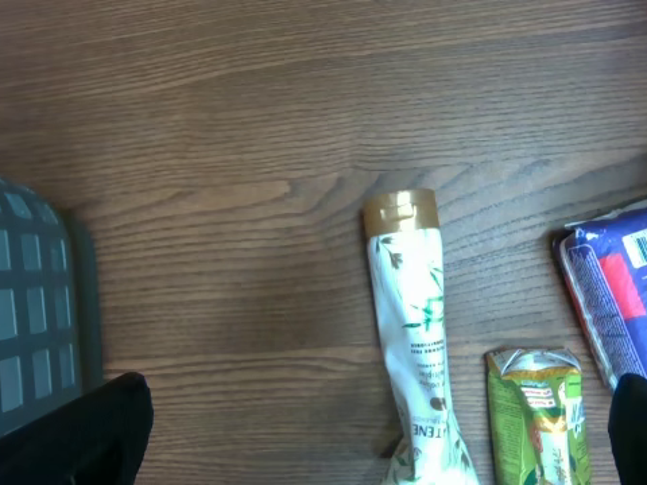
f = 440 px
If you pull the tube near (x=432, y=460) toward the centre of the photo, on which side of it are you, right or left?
left
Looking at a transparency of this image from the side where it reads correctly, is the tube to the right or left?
right
